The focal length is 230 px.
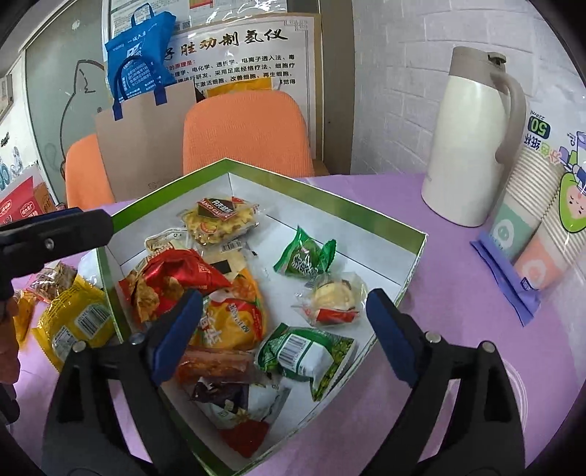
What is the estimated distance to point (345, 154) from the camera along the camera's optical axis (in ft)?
3.204

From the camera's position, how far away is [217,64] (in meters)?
0.689

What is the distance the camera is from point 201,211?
25.8 centimetres

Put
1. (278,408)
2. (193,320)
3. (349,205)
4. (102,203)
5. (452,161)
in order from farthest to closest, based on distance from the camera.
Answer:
(102,203) → (452,161) → (349,205) → (278,408) → (193,320)

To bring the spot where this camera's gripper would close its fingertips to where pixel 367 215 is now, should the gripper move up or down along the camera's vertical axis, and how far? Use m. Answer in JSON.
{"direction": "up", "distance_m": 0.049}

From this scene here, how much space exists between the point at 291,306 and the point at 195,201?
19.7 centimetres

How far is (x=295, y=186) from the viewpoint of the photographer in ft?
0.766

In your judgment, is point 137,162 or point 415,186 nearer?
point 415,186

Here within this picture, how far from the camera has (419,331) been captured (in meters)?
0.070

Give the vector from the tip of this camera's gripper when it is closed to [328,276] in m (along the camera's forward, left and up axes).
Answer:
(0.039, -0.034, 0.001)

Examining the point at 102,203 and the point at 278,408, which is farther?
the point at 102,203

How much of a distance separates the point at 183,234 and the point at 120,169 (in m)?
0.659

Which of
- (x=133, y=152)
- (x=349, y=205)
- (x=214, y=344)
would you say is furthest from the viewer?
(x=133, y=152)

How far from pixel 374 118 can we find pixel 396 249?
67.3 centimetres

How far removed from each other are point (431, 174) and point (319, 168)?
69.7cm

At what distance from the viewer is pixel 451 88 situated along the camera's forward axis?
18.9cm

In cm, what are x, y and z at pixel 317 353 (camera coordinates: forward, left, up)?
(11.9, -2.1, -7.4)

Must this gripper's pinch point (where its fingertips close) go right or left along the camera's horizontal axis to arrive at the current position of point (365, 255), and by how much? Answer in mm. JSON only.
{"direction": "right", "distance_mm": 80}

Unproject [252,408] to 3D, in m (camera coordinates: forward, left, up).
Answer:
(0.099, 0.017, -0.103)

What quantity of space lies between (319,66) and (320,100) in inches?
5.96

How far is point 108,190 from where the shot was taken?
2.249 ft

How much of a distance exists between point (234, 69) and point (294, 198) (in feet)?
2.567

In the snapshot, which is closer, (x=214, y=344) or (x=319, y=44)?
(x=214, y=344)

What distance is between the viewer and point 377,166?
0.717 m

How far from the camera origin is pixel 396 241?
175mm

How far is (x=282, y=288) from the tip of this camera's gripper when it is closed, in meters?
0.081

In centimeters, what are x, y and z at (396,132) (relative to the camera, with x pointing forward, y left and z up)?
(54.4, -32.7, 28.1)
